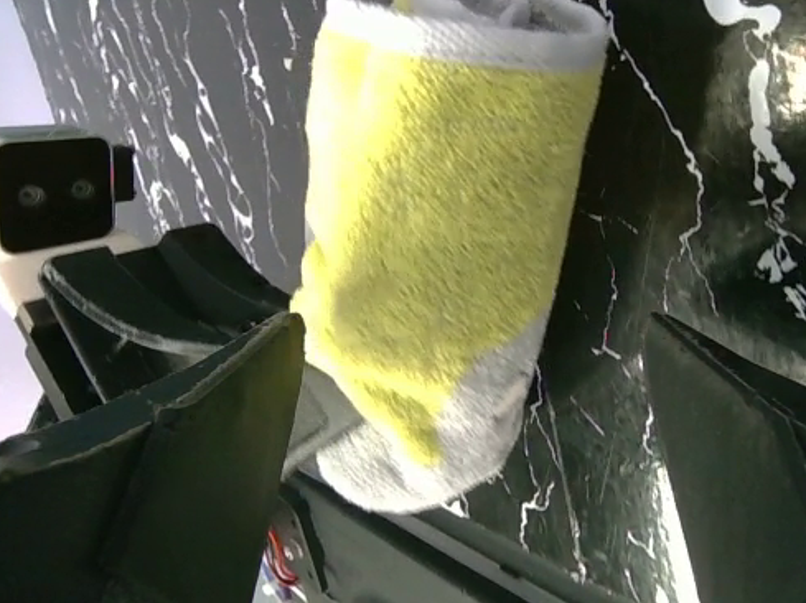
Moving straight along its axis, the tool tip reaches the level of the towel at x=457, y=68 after 2.8 centimeters.
